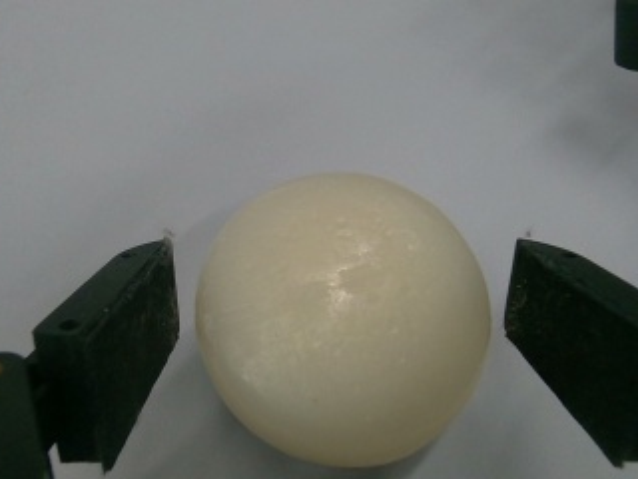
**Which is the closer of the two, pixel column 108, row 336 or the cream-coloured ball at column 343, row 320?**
pixel column 108, row 336

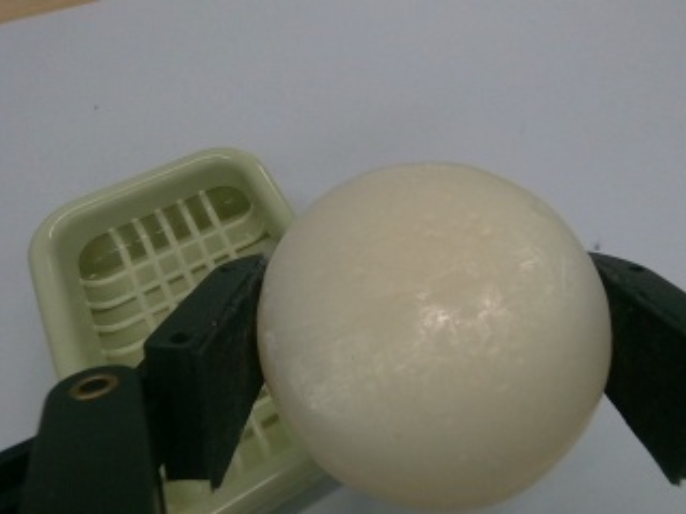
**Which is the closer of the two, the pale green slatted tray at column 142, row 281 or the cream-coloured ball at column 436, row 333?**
cream-coloured ball

